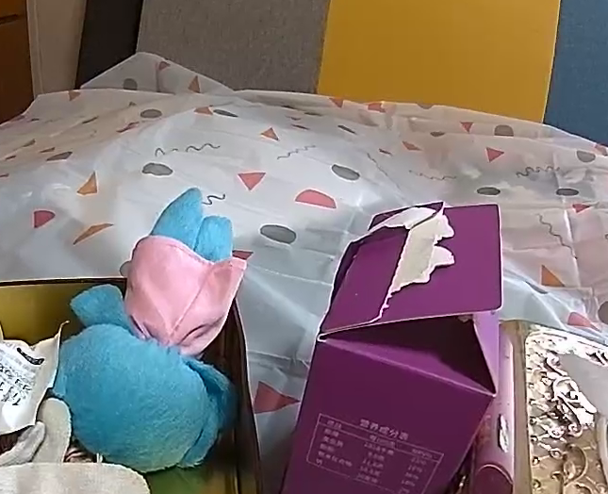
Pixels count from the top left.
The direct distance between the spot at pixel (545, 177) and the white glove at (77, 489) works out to 726 mm.
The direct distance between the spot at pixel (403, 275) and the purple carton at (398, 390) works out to 39 mm.
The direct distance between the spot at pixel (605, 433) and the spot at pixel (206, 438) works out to 174 mm.
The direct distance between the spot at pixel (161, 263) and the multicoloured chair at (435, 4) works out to 827 mm.
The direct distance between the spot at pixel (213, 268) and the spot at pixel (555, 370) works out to 172 mm.
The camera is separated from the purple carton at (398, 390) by 175 mm.
